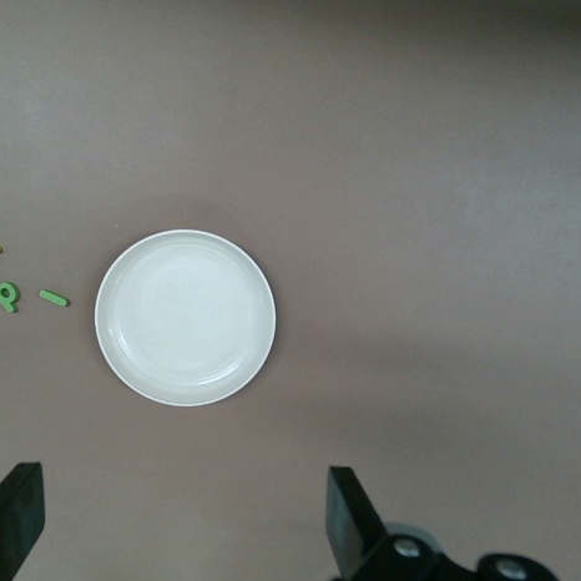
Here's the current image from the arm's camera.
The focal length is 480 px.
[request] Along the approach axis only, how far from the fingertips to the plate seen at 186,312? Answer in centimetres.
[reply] Roughly 39.0 centimetres.
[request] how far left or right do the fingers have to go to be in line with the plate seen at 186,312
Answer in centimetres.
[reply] 2.5 centimetres to the left.
